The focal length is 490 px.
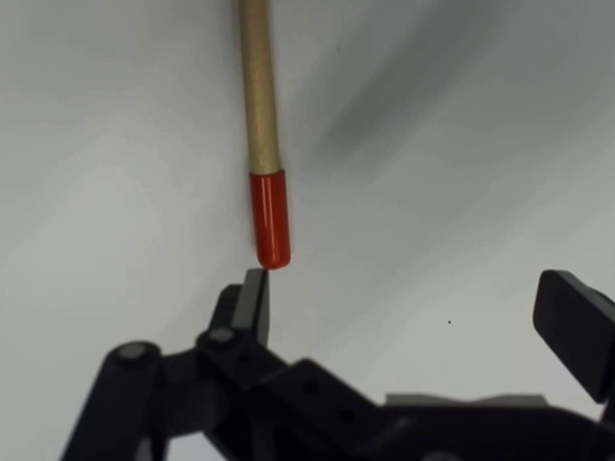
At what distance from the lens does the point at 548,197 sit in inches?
10.04

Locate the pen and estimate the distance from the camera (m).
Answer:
[261, 108], 0.219 m

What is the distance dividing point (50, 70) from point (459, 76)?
0.600ft

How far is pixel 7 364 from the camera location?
26.4cm

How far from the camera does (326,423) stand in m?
0.082

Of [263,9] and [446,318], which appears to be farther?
[446,318]

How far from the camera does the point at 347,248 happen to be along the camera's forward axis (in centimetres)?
25.6

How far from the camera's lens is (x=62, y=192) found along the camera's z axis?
0.234 meters

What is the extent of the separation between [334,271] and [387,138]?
7.4 centimetres

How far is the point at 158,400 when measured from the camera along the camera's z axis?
0.098m

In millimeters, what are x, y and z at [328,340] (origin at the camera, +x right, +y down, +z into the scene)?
(12, 61, 275)

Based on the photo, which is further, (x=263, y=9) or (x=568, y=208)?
(x=568, y=208)

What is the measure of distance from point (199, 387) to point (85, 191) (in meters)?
0.158

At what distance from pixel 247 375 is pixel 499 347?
0.740 feet

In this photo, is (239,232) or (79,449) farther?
(239,232)

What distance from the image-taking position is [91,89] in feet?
0.716

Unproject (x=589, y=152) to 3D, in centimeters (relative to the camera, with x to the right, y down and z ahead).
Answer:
(14.2, -3.9, 24.8)

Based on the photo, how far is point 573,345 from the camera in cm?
14.0
